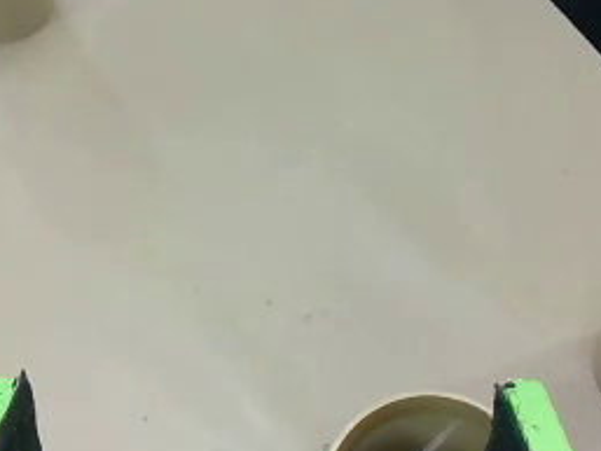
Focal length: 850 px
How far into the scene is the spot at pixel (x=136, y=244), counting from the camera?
about 53.6 cm
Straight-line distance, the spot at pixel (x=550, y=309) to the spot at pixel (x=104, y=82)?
about 34.6 cm
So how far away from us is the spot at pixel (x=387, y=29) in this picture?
about 62.8 cm
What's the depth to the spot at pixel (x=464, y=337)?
about 51.5 cm
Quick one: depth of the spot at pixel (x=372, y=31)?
about 62.6 cm
